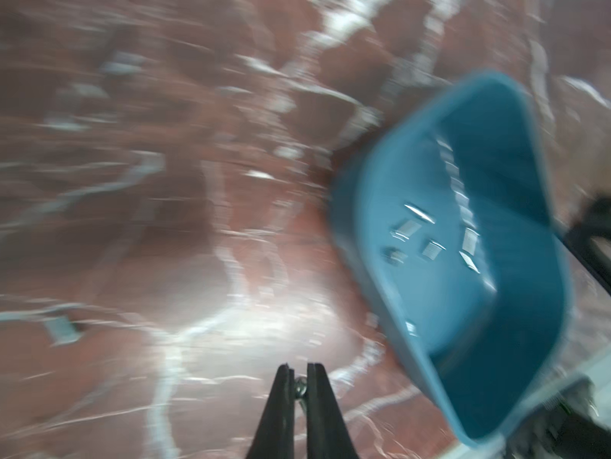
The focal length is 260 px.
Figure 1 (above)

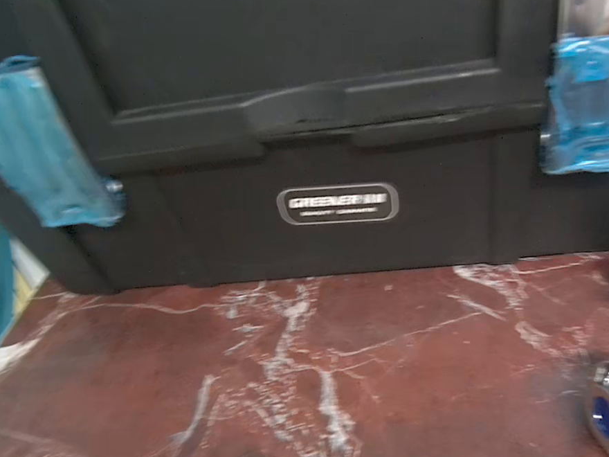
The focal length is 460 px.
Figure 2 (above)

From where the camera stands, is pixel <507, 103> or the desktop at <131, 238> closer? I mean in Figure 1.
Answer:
desktop at <131, 238>
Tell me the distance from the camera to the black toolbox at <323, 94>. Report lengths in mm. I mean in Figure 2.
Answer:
203
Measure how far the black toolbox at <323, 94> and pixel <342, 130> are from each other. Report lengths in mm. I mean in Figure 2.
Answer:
15
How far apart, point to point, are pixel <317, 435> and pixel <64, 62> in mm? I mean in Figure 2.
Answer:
183
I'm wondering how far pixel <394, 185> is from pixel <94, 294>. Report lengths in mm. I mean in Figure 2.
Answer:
216
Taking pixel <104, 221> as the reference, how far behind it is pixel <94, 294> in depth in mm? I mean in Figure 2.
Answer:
67
